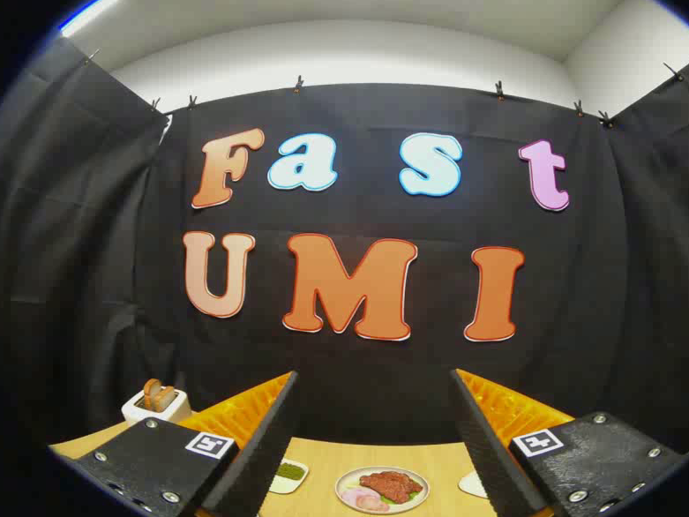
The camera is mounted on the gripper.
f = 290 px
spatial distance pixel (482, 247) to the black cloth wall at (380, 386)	56cm
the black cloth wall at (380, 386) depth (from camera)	77cm
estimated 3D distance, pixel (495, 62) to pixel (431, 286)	152cm
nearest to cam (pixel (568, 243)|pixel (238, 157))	Pixel (568, 243)
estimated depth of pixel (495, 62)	109cm
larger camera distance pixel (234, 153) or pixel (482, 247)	Pixel (234, 153)
